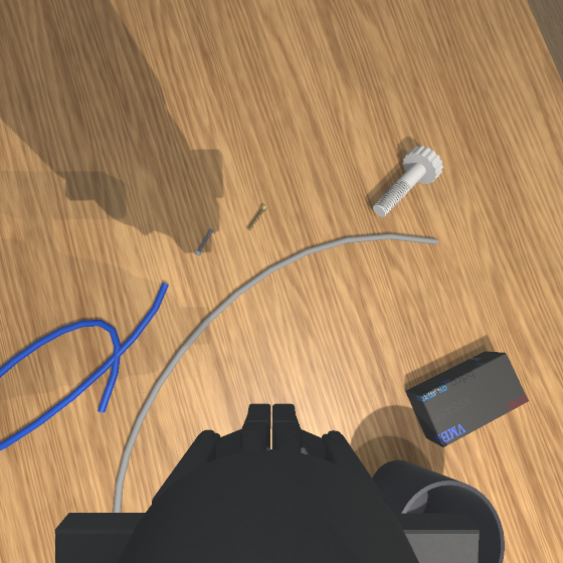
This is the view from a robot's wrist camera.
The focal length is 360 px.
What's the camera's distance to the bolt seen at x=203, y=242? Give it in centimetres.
33.5 centimetres
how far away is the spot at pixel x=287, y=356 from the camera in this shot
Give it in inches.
13.1 inches
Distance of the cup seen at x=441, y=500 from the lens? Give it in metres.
0.311 metres
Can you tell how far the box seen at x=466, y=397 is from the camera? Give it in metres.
0.319 metres
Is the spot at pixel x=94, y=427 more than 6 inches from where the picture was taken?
yes
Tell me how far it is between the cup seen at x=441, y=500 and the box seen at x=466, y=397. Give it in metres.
0.091 metres
